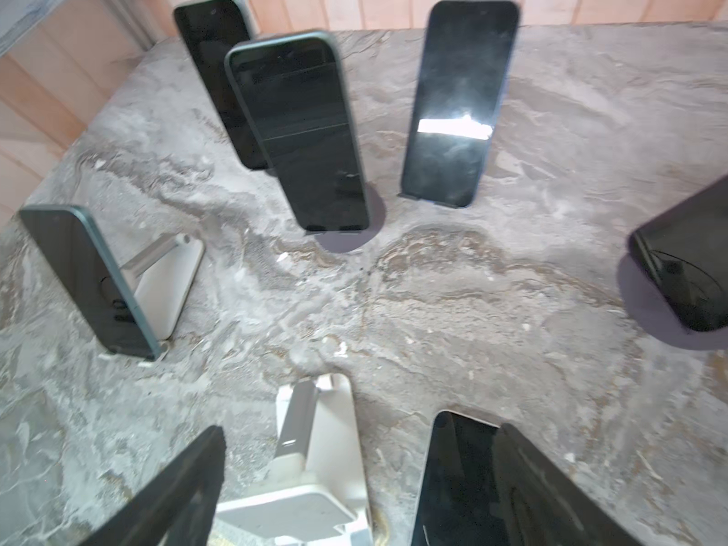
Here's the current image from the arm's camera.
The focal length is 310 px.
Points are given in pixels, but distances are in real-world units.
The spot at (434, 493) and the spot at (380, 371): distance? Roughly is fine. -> Approximately 0.09 meters.
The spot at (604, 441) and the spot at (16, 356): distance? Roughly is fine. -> Approximately 0.59 meters.
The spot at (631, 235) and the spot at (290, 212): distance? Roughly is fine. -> Approximately 0.31 meters.
